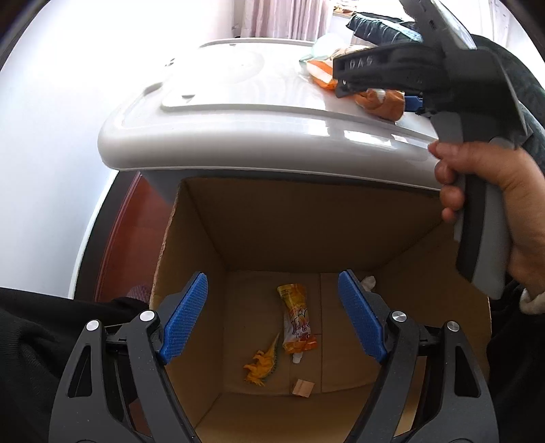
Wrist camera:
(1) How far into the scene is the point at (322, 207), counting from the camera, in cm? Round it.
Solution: Approximately 23 cm.
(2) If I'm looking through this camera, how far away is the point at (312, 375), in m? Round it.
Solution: Approximately 0.34 m.
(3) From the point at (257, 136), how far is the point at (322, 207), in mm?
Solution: Approximately 112 mm.
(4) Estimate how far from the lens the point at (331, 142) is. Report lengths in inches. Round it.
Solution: Approximately 6 in.
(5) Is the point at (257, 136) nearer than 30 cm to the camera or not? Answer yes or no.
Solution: Yes.
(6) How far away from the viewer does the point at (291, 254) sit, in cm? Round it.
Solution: Approximately 35 cm.
